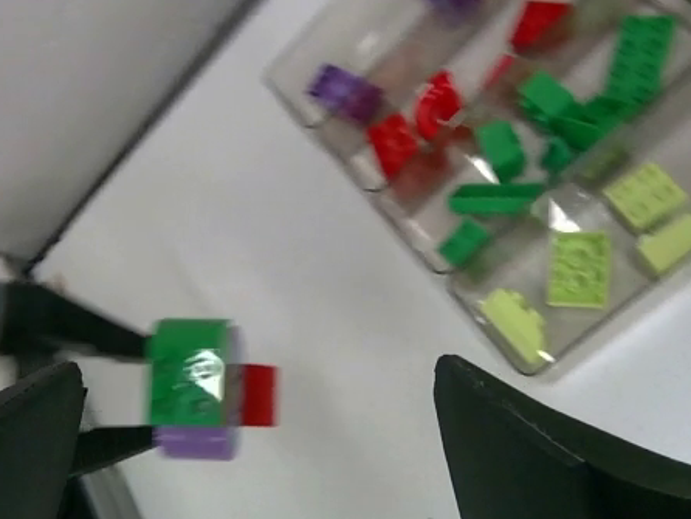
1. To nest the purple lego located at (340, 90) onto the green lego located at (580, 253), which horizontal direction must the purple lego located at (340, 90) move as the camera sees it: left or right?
right
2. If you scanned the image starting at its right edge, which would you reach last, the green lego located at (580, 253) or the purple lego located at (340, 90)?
the purple lego
